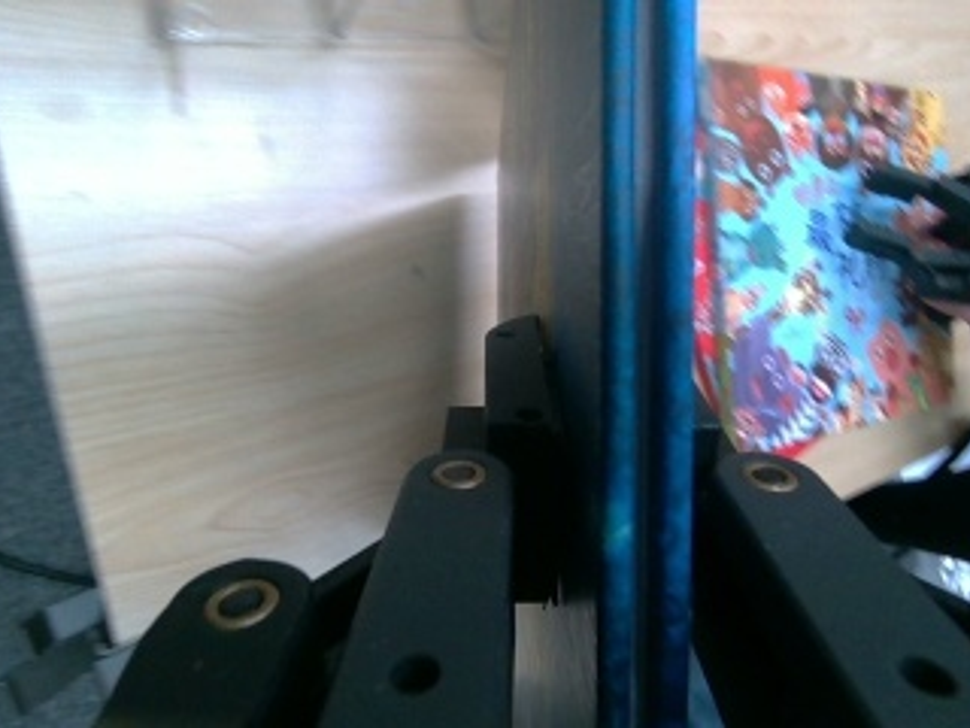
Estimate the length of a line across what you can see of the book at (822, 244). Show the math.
Real size ~ 25.9 cm
Edge pixels: (822, 77), (822, 435)
Size in the image = 435 - 77 = 358 px
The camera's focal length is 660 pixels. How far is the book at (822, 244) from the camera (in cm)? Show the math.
Depth = focal length * real size / size in the image = 660 * 25.9 / 358 = 47.7 cm
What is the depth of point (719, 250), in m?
0.420
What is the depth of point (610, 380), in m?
0.066
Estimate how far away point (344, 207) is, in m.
0.327
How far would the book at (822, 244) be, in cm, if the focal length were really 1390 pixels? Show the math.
Depth = focal length * real size / size in the image = 1390 * 25.9 / 358 = 100.6 cm
